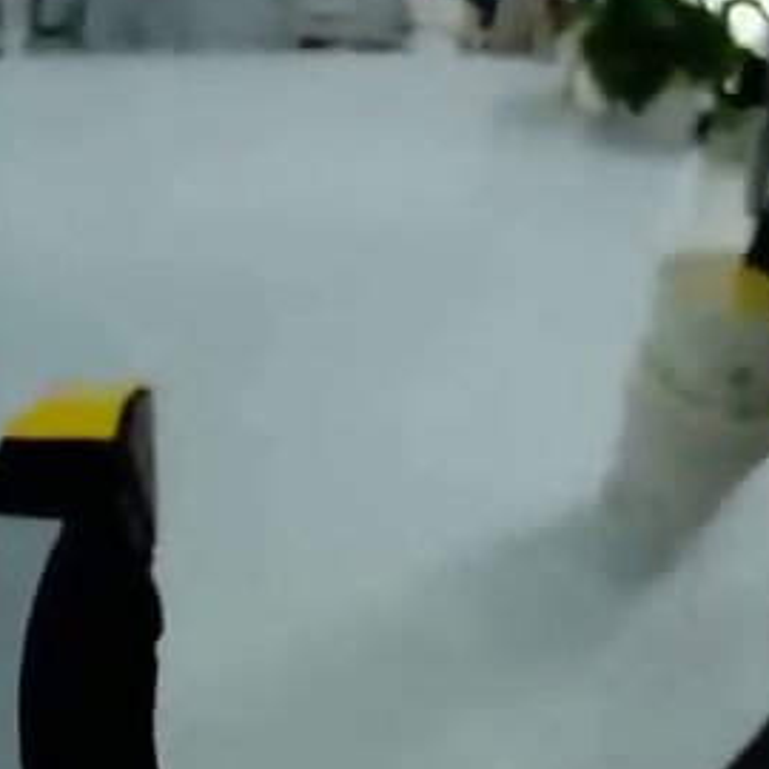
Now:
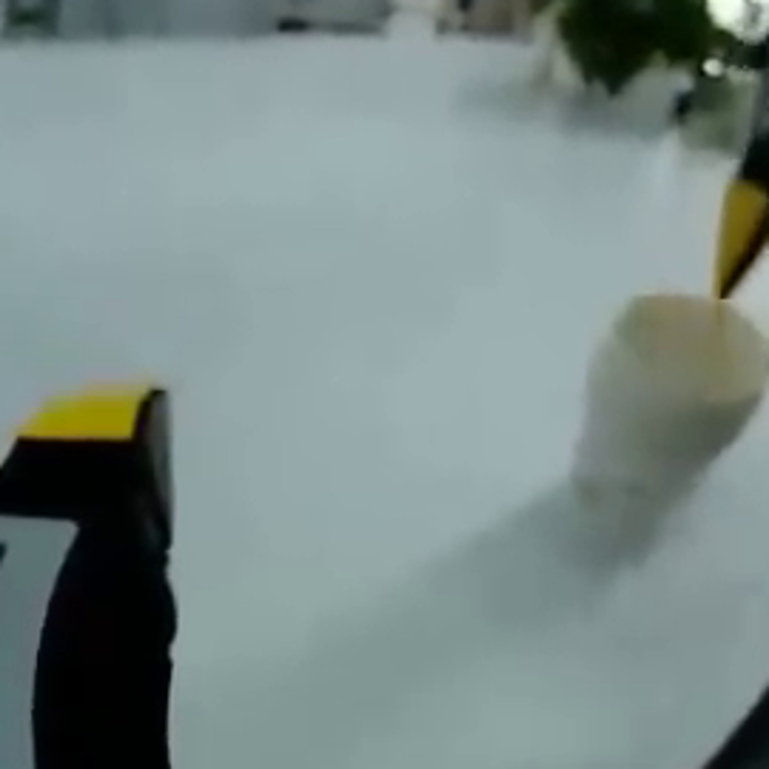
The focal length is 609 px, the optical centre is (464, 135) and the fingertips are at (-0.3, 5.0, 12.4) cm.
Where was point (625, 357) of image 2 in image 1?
[657, 364]
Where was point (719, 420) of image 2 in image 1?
[748, 439]
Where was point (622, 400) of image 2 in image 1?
[654, 408]
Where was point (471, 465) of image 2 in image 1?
[497, 475]
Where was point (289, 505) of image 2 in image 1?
[306, 510]
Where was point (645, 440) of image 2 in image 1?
[676, 453]
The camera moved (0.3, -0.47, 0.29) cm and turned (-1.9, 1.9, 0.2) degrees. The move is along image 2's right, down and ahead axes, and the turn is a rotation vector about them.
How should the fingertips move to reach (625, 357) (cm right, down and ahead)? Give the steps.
In image 1: (657, 364)
Lens distortion: too large to triangulate
Depth ≈ 22.0 cm
Right of the camera ≈ 6.2 cm
Down from the camera ≈ 8.6 cm
Offset = (right, down, depth) − fingertips = (6.2, 8.6, 22.0) − (-0.3, 5.0, 12.4) = (6.5, 3.6, 9.6) cm
Is that point where the fingertips would close? no
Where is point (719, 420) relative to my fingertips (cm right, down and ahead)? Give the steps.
In image 1: (748, 439)
Lens distortion: too large to triangulate
Depth ≈ 19.6 cm
Right of the camera ≈ 9.5 cm
Down from the camera ≈ 10.7 cm
Offset = (right, down, depth) − fingertips = (9.5, 10.7, 19.6) − (-0.3, 5.0, 12.4) = (9.8, 5.7, 7.2) cm
Is that point where the fingertips would close? no
